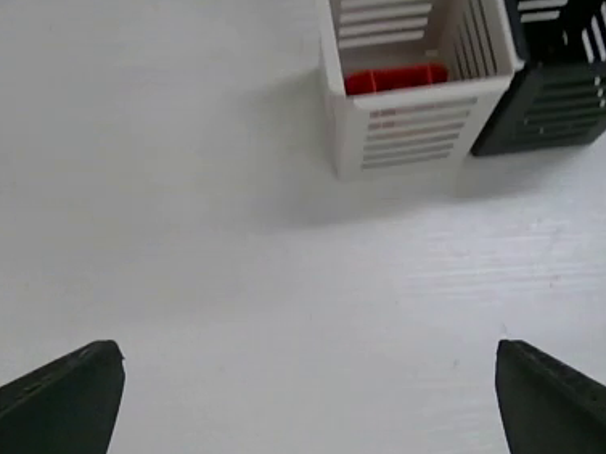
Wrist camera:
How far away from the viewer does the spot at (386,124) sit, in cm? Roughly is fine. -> Roughly 30 centimetres from the viewpoint.
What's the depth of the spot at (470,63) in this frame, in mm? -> The camera is 334 millimetres from the spot at (470,63).
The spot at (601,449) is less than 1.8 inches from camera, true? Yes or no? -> no
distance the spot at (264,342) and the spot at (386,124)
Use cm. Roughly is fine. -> 14 centimetres or so.
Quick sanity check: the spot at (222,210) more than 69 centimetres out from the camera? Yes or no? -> no
